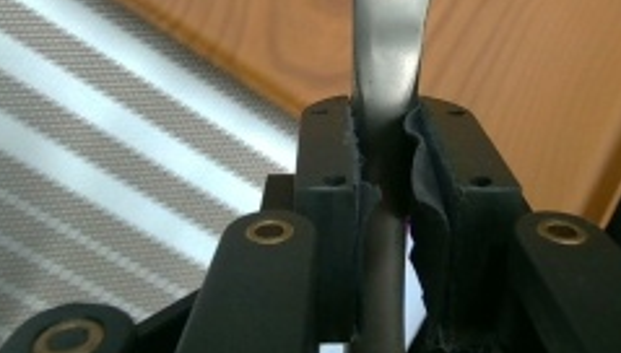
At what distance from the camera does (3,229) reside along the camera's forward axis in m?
0.19

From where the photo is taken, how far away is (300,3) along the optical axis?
0.21 m

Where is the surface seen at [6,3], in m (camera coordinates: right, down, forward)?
(-0.102, -0.058, 0.194)

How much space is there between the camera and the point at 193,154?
20.5 centimetres

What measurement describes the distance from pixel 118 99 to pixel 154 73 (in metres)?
0.01

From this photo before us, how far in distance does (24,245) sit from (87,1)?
0.282 feet

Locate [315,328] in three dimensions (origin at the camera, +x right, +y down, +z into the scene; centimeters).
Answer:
(0.1, 1.8, 6.6)

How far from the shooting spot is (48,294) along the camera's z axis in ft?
0.64

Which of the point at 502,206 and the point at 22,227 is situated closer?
the point at 502,206

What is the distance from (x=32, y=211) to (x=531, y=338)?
0.17m

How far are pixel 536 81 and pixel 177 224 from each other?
15.6 cm

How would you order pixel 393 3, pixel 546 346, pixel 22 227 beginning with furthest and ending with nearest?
pixel 22 227 → pixel 393 3 → pixel 546 346

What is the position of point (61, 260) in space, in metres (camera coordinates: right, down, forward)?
(-0.084, 0.029, 0.196)

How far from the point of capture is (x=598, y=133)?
238mm

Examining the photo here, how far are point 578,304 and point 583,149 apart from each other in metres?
0.20

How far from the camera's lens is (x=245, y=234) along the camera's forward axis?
0.253 ft

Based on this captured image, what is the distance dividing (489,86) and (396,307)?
0.15 metres

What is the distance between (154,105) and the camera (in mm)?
203

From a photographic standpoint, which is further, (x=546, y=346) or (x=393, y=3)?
(x=393, y=3)

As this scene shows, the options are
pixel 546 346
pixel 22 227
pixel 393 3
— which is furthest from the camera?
pixel 22 227

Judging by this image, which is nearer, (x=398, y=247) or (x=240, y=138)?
(x=398, y=247)

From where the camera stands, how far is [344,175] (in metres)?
0.08

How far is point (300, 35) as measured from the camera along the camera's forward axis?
212 millimetres
